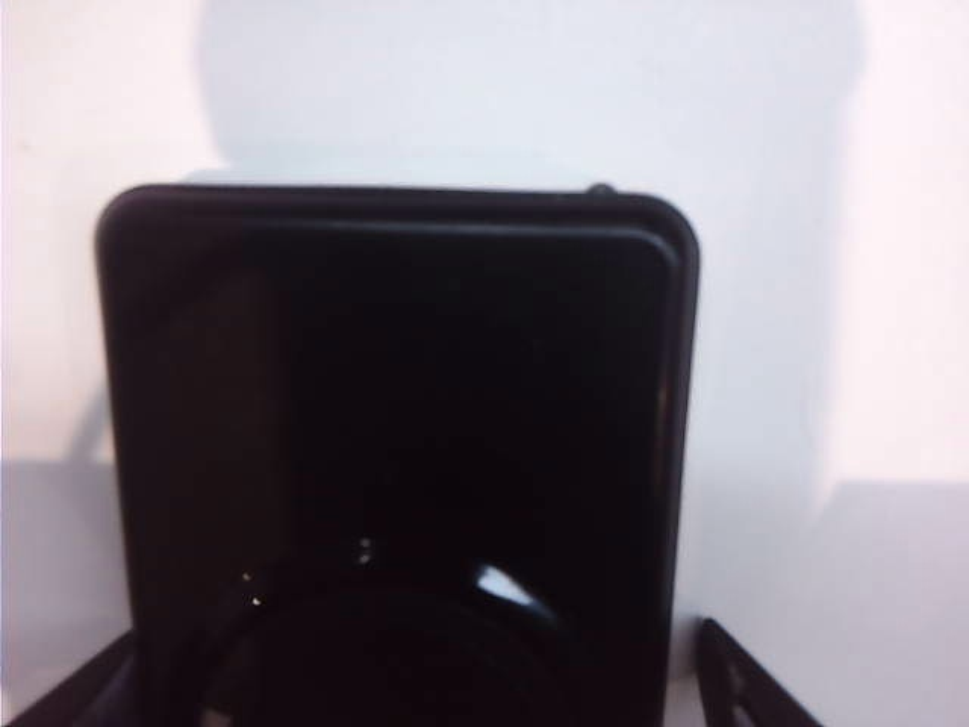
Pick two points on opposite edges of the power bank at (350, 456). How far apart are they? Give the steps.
Physical span: about 7.0 cm
Opposite edges: (117, 454), (683, 461)
Span in pixels = sqrt((683 - 117)^2 + (461 - 454)^2) = 566 px
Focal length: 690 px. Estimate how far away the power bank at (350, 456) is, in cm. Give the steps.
Depth = focal length * physical span / span in pixels = 690 * 7.0 / 566 = 8.5 cm
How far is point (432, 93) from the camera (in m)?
0.083
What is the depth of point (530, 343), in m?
0.081
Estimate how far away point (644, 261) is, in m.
0.079
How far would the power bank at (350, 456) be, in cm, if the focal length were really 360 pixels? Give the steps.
Depth = focal length * physical span / span in pixels = 360 * 7.0 / 566 = 4.5 cm
